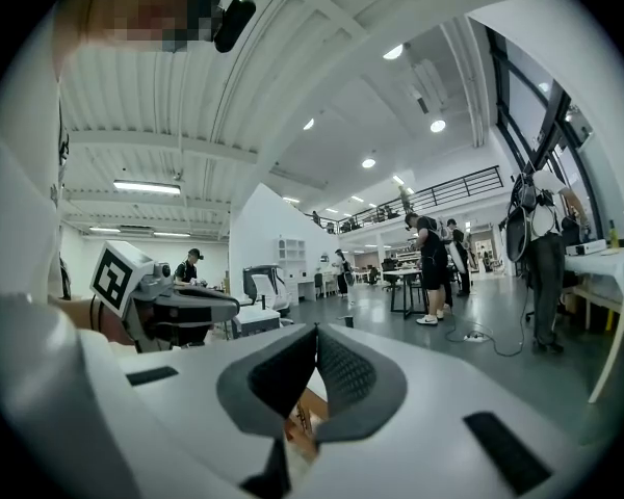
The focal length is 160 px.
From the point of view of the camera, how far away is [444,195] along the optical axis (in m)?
4.674

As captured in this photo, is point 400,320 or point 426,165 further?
point 426,165

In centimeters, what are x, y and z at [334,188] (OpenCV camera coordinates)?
(122.9, -337.3, 828.3)

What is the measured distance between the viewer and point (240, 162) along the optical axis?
78.19 inches

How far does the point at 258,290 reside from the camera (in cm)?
248.3

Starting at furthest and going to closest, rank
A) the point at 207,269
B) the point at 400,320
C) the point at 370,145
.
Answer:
the point at 370,145 → the point at 207,269 → the point at 400,320

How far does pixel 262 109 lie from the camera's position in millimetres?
1342

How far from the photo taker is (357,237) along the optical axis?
22.526 feet

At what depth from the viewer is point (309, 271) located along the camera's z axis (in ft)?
16.695

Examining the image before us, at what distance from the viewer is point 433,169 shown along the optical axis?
486.7 centimetres

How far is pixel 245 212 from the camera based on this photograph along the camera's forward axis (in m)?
3.773

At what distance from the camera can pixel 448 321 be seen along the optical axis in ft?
5.520

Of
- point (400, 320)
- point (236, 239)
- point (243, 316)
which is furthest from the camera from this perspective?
point (236, 239)

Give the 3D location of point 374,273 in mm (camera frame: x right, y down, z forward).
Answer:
(2785, 1093, 6621)

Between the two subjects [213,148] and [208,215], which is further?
[208,215]

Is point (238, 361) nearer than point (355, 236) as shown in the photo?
Yes

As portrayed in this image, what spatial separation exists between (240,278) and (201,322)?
337.2cm

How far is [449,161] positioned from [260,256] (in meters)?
7.420

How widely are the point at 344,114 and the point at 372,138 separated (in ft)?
5.332

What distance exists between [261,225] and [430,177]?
6.516m

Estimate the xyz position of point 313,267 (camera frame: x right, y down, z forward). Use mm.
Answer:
(52, 614, 5244)

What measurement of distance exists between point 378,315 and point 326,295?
260.6 centimetres

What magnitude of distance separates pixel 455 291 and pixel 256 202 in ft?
19.197
